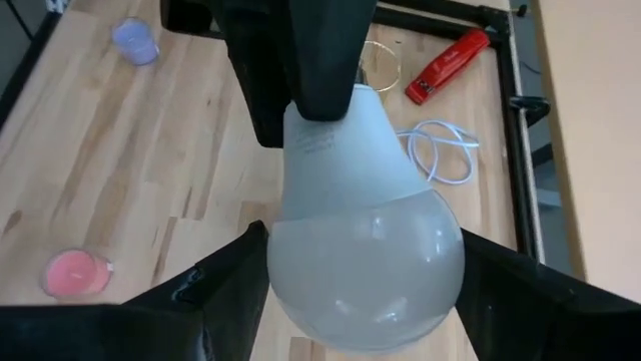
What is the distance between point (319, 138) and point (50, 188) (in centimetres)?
46.8

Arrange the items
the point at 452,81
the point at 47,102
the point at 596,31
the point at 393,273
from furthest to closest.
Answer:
the point at 596,31
the point at 452,81
the point at 47,102
the point at 393,273

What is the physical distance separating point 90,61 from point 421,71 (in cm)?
51.7

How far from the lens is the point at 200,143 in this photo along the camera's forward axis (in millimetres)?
455

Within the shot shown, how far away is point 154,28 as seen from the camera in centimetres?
50.6

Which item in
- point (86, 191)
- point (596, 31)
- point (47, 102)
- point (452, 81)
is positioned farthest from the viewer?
point (596, 31)

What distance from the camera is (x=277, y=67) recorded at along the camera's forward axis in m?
0.113

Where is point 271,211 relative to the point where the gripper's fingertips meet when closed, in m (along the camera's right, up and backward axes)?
(-0.084, -0.020, -0.330)

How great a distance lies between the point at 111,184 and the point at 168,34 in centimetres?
25.2

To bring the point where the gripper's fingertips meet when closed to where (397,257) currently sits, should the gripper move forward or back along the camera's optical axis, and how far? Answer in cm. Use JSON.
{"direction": "back", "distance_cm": 2.7}

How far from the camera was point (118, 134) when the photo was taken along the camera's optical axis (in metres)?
0.441

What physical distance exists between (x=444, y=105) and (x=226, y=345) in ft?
1.794

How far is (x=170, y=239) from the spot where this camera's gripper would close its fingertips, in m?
0.366

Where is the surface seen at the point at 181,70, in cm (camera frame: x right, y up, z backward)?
(-21.9, 16.9, -48.9)

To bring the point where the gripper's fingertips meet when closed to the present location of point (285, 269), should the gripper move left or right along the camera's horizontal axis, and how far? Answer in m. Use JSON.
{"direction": "left", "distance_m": 0.022}

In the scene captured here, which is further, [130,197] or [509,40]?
[509,40]

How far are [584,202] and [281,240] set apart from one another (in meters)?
0.642

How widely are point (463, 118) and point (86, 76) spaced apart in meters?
0.580

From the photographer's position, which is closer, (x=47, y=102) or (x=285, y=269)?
(x=285, y=269)

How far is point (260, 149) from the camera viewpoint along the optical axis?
466 millimetres

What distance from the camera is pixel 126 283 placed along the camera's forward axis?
1.256 feet

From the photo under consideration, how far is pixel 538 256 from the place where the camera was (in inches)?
18.20

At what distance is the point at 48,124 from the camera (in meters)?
0.430

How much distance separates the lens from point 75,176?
413mm

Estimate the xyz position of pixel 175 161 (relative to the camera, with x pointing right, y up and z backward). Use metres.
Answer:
(-0.205, 0.028, -0.440)

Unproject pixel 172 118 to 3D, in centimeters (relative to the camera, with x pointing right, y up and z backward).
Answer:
(-21.9, 9.1, -46.1)

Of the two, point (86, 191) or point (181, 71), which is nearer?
point (86, 191)
